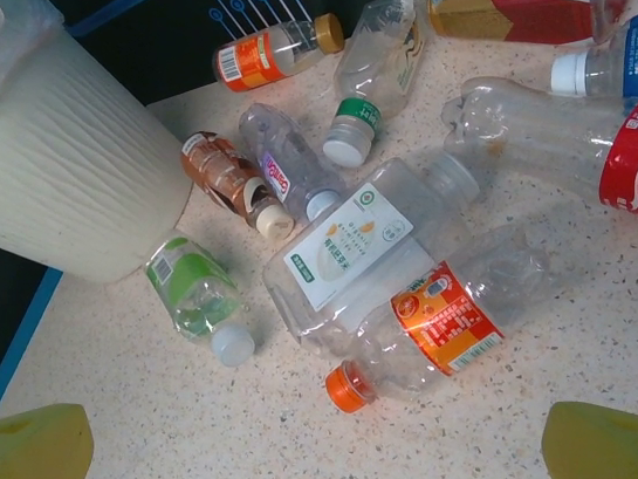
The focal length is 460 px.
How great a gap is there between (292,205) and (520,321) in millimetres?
197

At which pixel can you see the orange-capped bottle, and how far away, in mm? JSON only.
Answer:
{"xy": [430, 334], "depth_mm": 261}

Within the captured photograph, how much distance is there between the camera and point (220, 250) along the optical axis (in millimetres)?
479

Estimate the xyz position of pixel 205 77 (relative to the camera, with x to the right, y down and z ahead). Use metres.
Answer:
(-0.165, -0.234, 0.668)

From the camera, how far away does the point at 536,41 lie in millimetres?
375

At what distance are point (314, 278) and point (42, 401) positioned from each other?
16.31 inches

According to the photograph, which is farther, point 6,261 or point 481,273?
point 6,261

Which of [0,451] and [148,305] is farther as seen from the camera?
[148,305]

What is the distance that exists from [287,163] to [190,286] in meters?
0.134

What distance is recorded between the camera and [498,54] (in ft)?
1.332

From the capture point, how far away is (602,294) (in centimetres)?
27.0

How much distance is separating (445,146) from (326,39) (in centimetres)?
23.5

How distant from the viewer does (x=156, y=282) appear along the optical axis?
16.46 inches

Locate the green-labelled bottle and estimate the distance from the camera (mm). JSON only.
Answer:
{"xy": [197, 293], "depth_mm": 378}

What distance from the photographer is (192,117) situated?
2.144ft

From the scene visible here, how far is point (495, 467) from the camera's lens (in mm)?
255

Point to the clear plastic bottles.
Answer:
(342,252)

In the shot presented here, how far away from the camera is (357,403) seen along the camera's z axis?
11.54 inches

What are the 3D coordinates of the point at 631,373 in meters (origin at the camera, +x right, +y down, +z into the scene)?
(0.167, 0.072, 0.244)

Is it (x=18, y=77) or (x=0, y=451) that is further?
(x=18, y=77)
